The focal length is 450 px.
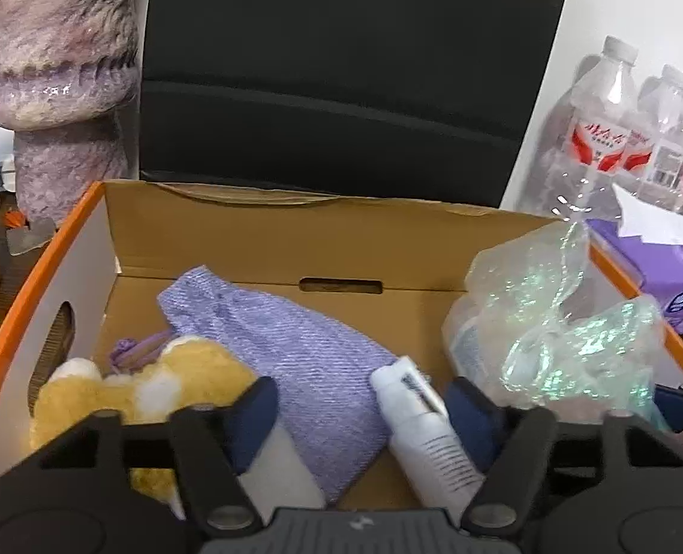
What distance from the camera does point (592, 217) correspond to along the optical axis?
352 millimetres

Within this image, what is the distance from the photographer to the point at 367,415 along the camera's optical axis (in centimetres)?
21.2

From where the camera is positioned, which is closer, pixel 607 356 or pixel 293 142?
pixel 607 356

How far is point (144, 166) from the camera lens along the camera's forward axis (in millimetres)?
284

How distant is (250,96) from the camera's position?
0.258m

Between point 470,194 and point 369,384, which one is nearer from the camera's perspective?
point 369,384

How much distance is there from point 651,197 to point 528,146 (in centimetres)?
13.7

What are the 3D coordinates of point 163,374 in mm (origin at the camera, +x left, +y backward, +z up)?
(67, -156, -36)

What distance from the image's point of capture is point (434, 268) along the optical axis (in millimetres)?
318

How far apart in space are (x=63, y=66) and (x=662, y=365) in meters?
0.432

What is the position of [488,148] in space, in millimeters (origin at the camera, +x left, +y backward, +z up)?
(-96, -274, 85)

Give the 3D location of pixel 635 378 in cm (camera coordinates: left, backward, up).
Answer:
(-12.1, -15.3, -4.2)

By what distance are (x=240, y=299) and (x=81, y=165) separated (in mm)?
195

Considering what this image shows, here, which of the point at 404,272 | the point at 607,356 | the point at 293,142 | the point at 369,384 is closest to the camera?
the point at 607,356

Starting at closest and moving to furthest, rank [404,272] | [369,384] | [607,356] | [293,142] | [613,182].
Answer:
[607,356] < [369,384] < [293,142] < [404,272] < [613,182]

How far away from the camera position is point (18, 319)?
0.145 m

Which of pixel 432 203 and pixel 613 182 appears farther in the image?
pixel 613 182

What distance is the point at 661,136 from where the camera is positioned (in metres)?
0.333

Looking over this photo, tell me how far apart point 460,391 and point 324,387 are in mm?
106

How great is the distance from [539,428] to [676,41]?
46.7 centimetres

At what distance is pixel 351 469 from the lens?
0.630 ft

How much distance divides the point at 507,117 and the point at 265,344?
0.666 ft

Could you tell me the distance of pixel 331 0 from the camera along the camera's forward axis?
226 mm
